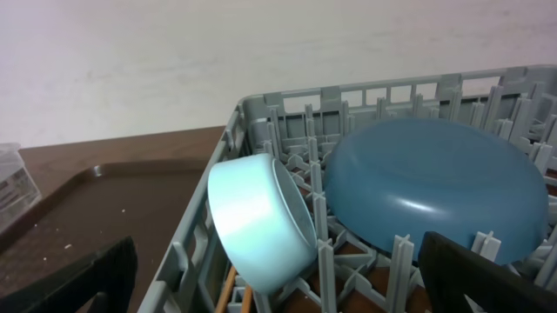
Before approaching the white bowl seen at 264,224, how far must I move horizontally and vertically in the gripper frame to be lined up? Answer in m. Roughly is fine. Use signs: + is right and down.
-0.01, 0.05
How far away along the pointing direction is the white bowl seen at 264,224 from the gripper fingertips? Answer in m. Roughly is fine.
0.08
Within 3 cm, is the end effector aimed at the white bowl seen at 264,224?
no
